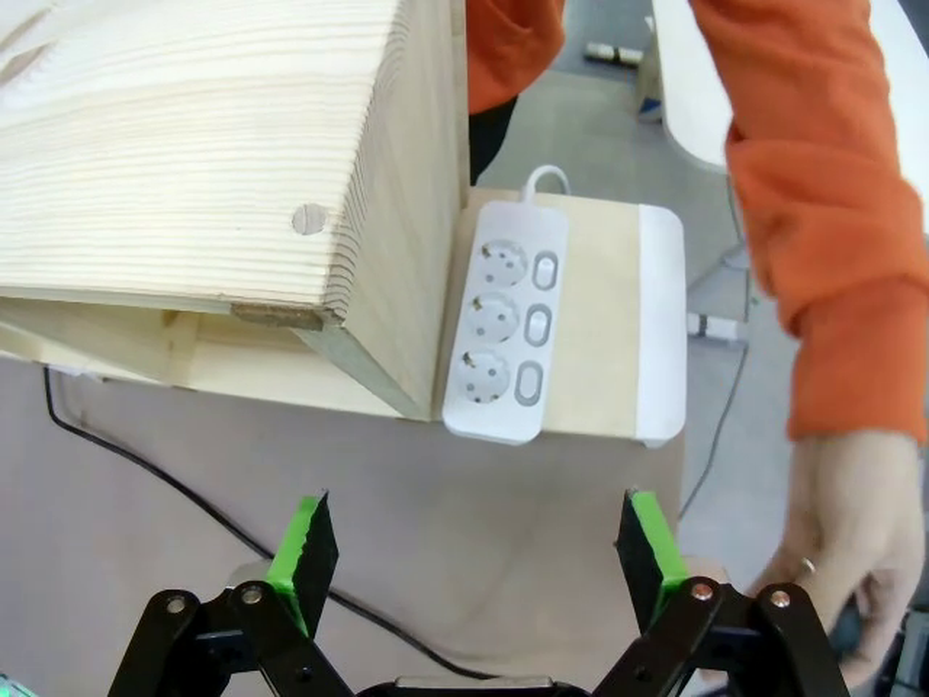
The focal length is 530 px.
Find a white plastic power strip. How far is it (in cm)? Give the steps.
Pixel: (508, 320)
Edges: (463, 293), (557, 309)
Size in pixels = √((557 − 463)² + (309 − 293)²) = 95 px
Real size ≈ 6.9 cm
Distance from the camera = focal length × real size ÷ size in pixels = 530 × 6.9 ÷ 95 = 38.5 cm
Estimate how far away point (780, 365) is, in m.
1.339
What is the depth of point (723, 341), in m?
1.357
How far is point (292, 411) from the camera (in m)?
0.446
